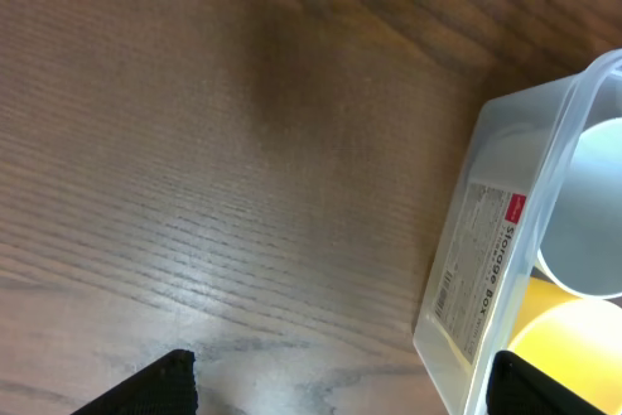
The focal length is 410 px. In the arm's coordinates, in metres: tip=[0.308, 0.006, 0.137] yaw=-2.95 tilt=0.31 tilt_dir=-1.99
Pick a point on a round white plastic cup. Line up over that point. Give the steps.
Round white plastic cup: at (617, 227)
Where the gripper would land: (288, 233)
Error right in the picture: about 0.159 m
Error up in the picture: about 0.013 m
Picture right, in the arm's axes = (cos(yaw), sin(yaw)) = (cos(-2.95), sin(-2.95)) = (-0.982, -0.190)
Picture up, in the arm's axes = (-sin(yaw), cos(yaw)) = (0.190, -0.982)
Move = error right * picture right + error up * picture up = 0.159 * (-0.982, -0.190) + 0.013 * (0.190, -0.982) = (-0.154, -0.043) m
New position = tip + move = (0.308, 0.006) + (-0.154, -0.043) = (0.154, -0.037) m
Length of the move = sqrt((-0.154)^2 + (-0.043)^2) = 0.160 m
Lined up already (within 0.02 m)? 0.160 >= 0.02, so no
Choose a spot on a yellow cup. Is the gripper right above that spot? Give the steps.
Yellow cup: at (575, 338)
Where the gripper would land: (288, 233)
Error right in the picture: about 0.127 m
Error up in the picture: about -0.035 m
Picture right, in the arm's axes = (cos(yaw), sin(yaw)) = (cos(-2.95), sin(-2.95)) = (-0.982, -0.190)
Picture up, in the arm's axes = (-sin(yaw), cos(yaw)) = (0.190, -0.982)
Move = error right * picture right + error up * picture up = 0.127 * (-0.982, -0.190) + (-0.035) * (0.190, -0.982) = (-0.131, 0.010) m
New position = tip + move = (0.308, 0.006) + (-0.131, 0.010) = (0.177, 0.016) m
Length of the move = sqrt((-0.131)^2 + 0.010^2) = 0.131 m
Lined up (within 0.02 m)? 0.131 >= 0.02, so no
